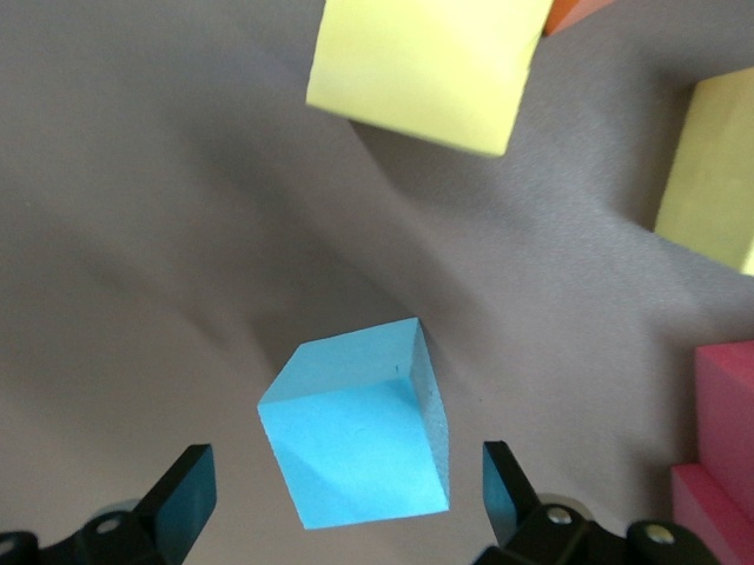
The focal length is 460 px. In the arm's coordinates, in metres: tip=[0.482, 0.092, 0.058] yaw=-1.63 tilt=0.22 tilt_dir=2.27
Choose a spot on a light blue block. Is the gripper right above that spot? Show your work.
Light blue block: at (356, 429)
Going straight down, the gripper lands at: (350, 447)
Gap right in the image: about 0.003 m
Gap up in the image: about 0.008 m
Image right, in the arm's axes = (cos(yaw), sin(yaw)) = (cos(-1.63), sin(-1.63)) = (-0.059, -0.998)
Image up, in the arm's axes = (-sin(yaw), cos(yaw)) = (0.998, -0.059)
Move = gap right * image right + gap up * image up = 0.003 * (-0.059, -0.998) + 0.008 * (0.998, -0.059) = (0.008, -0.003) m
Goal = tip + move = (0.482, 0.092) + (0.008, -0.003) = (0.490, 0.089) m
Length of the move = sqrt(0.008^2 + (-0.003)^2) = 0.009 m
Lined up (within 0.02 m)? 0.009 < 0.02, so yes
